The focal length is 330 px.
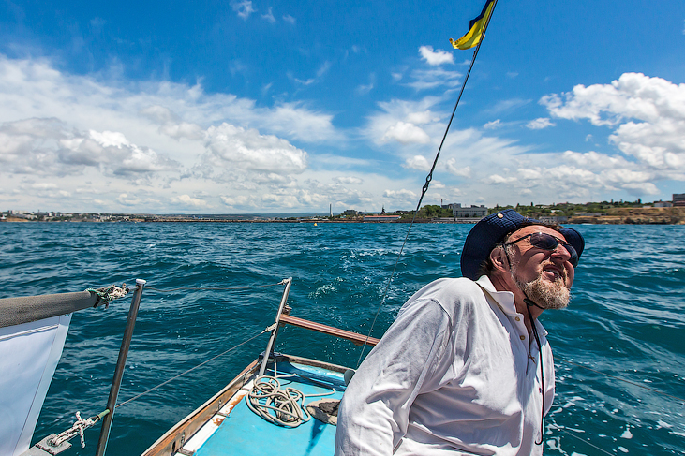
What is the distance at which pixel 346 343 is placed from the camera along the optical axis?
5.88m

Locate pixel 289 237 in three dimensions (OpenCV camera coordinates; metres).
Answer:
(-4.33, 0.78, 27.18)

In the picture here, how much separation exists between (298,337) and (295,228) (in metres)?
38.4

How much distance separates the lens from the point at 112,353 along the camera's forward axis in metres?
5.35

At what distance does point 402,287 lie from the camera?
30.5 ft

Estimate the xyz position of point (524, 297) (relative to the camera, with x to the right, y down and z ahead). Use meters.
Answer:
(0.86, 0.33, 1.59)

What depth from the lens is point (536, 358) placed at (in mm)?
1549

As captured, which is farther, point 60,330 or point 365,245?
point 365,245

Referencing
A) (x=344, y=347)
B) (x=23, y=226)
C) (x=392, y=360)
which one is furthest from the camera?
(x=23, y=226)

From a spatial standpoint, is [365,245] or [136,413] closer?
[136,413]

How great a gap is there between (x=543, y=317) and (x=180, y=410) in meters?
7.21

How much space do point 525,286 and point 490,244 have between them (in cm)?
27

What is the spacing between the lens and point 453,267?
11.7 meters

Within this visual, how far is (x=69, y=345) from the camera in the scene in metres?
5.58

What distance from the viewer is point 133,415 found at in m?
3.85

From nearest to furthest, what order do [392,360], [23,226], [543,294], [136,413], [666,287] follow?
[392,360], [543,294], [136,413], [666,287], [23,226]

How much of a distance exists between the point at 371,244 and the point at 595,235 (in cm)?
2731

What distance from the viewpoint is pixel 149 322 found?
6.46m

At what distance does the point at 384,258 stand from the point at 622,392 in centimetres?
957

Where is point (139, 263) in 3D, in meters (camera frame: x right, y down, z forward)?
(-7.98, 1.41, 13.15)

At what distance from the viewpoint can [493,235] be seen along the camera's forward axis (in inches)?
69.0

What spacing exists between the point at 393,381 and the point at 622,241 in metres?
33.5

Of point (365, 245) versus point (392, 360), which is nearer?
point (392, 360)
